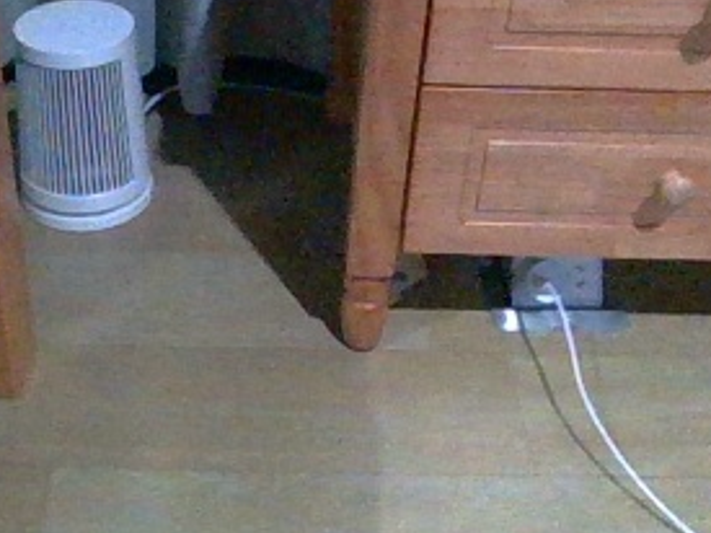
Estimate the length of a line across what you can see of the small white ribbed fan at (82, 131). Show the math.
Real size ≈ 21.4 cm
Opposite edges: (73, 0), (89, 230)
Size in the image = √((89 - 73)² + (230 - 0)²) = 231 px
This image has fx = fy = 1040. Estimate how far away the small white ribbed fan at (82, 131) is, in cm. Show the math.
Depth = focal length × real size / size in the image = 1040 × 21.4 / 231 = 96.3 cm
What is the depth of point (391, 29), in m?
0.699
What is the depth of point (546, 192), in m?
0.775
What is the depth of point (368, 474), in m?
0.752
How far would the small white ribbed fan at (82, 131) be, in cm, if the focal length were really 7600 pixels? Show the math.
Depth = focal length × real size / size in the image = 7600 × 21.4 / 231 = 704.1 cm
